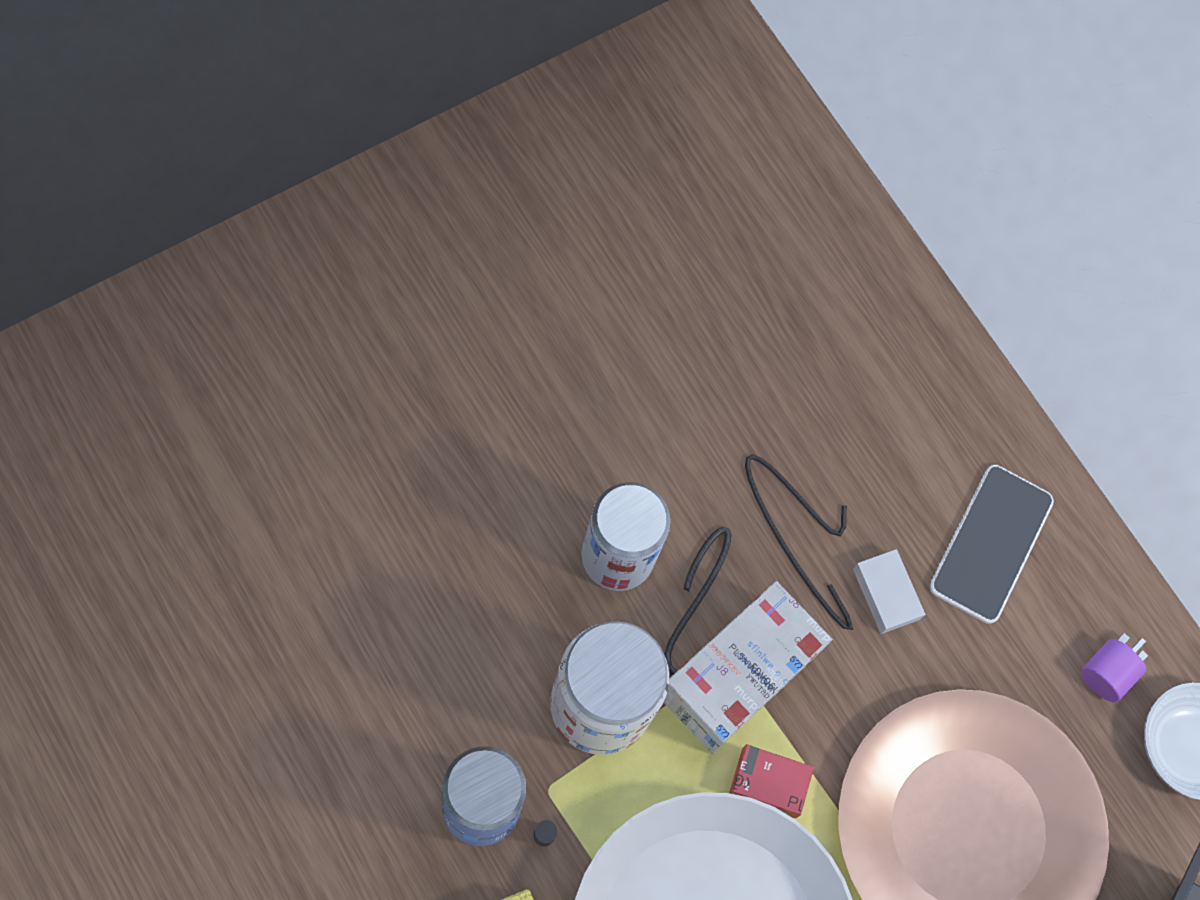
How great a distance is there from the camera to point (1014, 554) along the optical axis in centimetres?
161.3

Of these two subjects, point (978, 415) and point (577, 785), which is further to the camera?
point (978, 415)

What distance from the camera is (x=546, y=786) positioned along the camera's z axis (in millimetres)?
1516

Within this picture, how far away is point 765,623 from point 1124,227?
46.56 inches

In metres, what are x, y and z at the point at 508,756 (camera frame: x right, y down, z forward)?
(-0.073, 0.244, 1.402)

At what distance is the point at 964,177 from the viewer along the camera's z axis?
2436mm

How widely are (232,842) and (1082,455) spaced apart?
4.276ft

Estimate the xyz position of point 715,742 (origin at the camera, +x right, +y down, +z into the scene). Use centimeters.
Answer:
(9.8, 24.8, 149.6)

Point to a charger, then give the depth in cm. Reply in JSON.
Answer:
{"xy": [1115, 668], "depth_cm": 155.5}

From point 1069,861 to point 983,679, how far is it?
0.172 metres

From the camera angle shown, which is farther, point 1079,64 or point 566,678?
point 1079,64

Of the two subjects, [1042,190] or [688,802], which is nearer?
[688,802]

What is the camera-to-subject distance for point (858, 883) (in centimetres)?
149.3

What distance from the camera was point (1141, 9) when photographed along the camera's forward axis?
8.367 ft

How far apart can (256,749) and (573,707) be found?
0.958 feet

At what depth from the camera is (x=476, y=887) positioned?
4.869ft

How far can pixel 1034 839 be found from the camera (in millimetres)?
1534

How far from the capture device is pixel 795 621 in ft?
4.964
